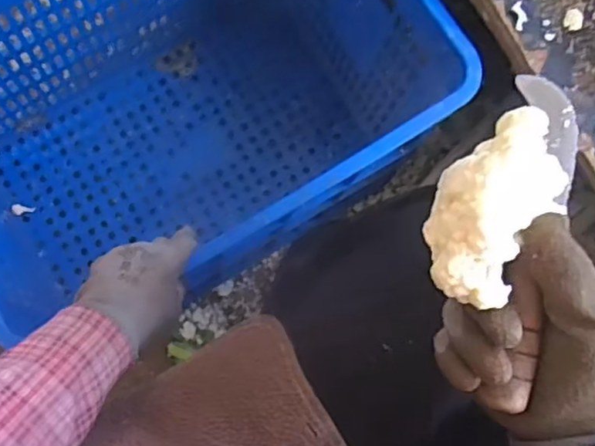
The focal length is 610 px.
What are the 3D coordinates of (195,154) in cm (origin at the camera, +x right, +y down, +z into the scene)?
(-14.8, -9.5, 85.6)

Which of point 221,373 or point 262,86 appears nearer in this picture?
point 221,373

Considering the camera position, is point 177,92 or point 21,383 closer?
point 21,383

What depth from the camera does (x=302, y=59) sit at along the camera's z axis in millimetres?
893

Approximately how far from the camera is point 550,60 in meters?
0.608

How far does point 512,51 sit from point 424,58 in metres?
0.102

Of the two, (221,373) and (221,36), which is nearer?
(221,373)

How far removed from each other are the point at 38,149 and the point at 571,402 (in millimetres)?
734

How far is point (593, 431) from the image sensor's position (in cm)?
33.6

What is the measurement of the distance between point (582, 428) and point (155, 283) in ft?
1.014

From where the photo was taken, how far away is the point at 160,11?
786 mm

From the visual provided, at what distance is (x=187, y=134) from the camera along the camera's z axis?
86.4 cm

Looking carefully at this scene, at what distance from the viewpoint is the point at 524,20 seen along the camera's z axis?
0.604 metres

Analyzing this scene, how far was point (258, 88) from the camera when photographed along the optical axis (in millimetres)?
902

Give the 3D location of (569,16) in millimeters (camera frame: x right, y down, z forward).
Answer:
(241, -186, 611)

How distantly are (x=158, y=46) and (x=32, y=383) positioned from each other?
0.600m

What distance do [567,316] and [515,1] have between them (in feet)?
1.230

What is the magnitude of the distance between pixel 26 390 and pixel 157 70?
1.957 feet

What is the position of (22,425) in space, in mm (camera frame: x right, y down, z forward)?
(-177, 129, 364)

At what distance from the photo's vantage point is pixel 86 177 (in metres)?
0.838

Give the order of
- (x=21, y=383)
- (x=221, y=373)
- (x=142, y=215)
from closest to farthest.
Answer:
(x=21, y=383), (x=221, y=373), (x=142, y=215)

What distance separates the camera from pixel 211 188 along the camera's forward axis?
33.58 inches

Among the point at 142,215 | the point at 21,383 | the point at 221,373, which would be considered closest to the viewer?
the point at 21,383
